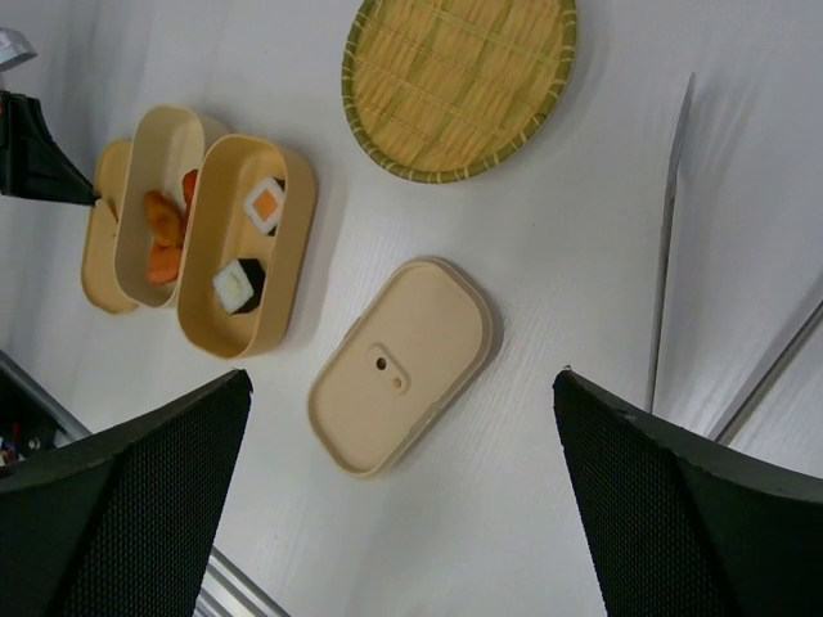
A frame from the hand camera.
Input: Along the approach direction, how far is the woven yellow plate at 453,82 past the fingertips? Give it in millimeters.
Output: 284 millimeters
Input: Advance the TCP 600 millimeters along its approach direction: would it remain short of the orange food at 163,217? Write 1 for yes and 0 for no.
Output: 0
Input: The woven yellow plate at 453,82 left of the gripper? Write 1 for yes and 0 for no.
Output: 0
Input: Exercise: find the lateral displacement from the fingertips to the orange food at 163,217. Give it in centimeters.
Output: Left 23.6 centimeters
